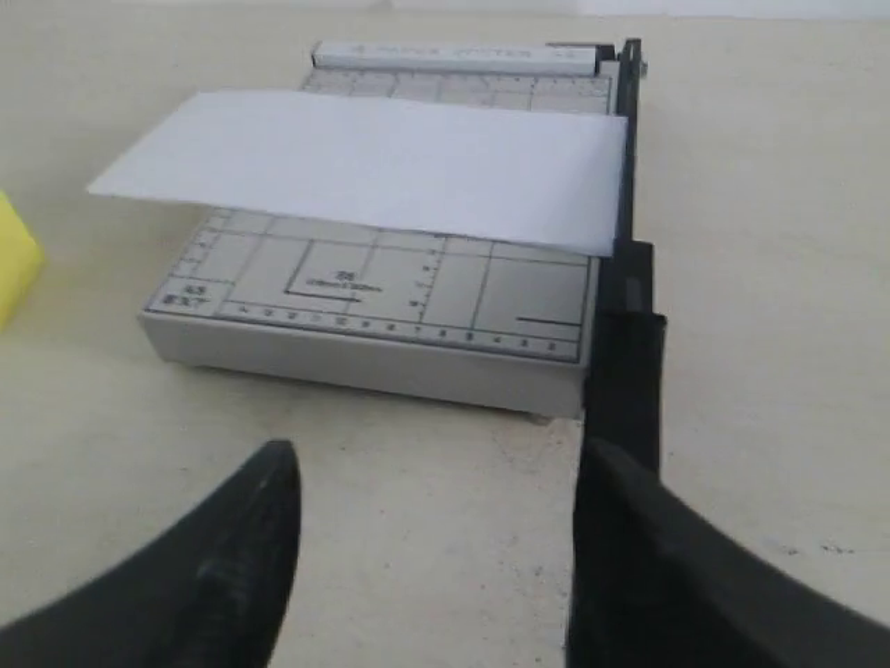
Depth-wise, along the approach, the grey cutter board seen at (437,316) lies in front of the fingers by 14 cm.
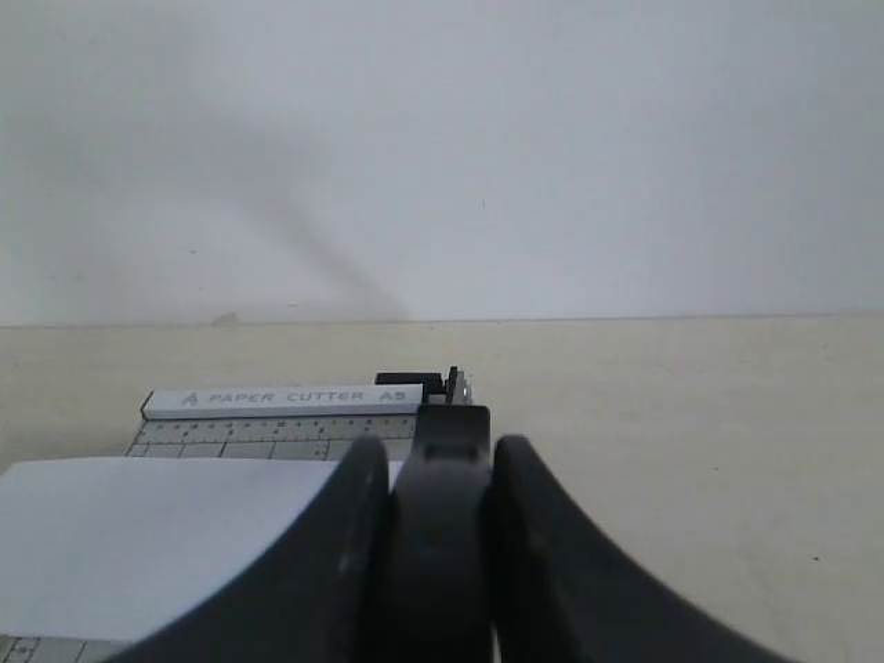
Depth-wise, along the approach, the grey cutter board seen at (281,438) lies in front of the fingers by 23 cm.
